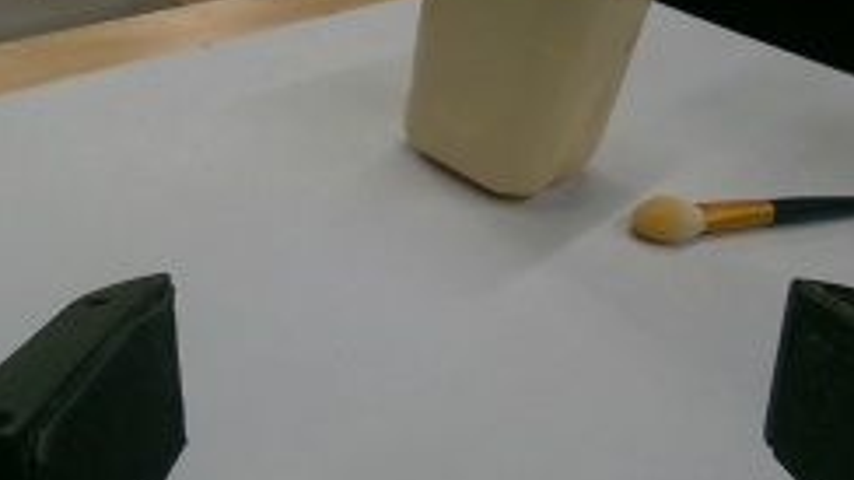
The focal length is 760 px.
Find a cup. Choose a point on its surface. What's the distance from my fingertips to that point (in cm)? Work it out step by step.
Where the fingertips would meet: pixel (466, 325), depth ≈ 11.2 cm
Cup: pixel (530, 40), depth ≈ 31.3 cm
Ahead = object depth − fingertip depth = 31.3 − 11.2 = 20.1 cm
Right of the fingertips ≈ 4.4 cm
Down from the fingertips ≈ -11.4 cm
Total distance = √(ahead² + right² + down²) = √(20.1² + 4.4² + (-11.4)²) = 23.5 cm
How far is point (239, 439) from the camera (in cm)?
23.9
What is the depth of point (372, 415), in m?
0.255
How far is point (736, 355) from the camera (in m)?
0.307
